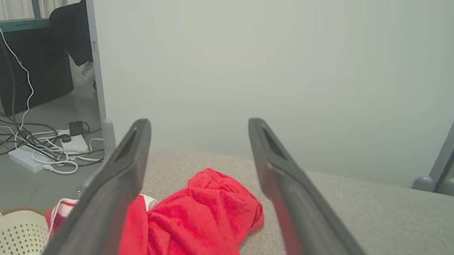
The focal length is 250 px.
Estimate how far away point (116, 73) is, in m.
0.79
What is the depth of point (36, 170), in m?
1.02
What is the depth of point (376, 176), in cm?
66.5
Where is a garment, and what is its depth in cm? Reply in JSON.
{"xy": [67, 18], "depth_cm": 149.3}
